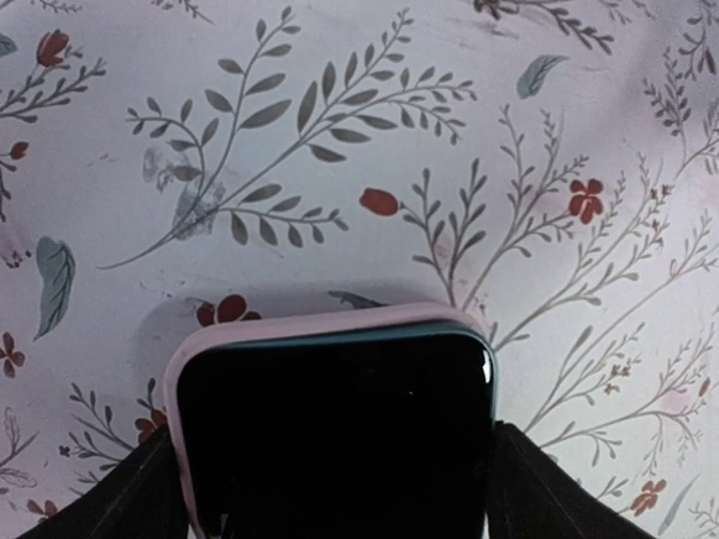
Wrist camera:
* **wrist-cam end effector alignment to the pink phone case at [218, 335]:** Left 3 cm; up 3 cm.
